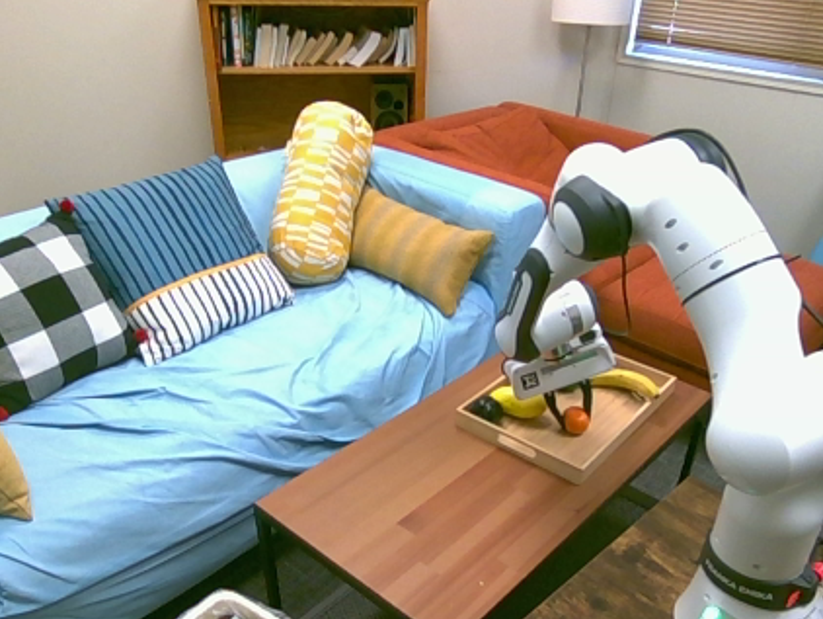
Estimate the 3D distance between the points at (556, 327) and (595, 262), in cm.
17.4
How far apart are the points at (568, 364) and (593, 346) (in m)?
0.057
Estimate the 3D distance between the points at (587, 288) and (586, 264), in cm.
18.0
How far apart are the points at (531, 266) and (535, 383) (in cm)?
34.3
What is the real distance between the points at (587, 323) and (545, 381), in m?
0.191
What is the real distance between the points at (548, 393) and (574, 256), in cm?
41.4
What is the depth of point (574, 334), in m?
1.294
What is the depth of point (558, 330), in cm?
127.1
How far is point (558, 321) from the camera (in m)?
1.268
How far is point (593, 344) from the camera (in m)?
1.415
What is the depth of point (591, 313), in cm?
128.7
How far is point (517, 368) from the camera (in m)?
1.441
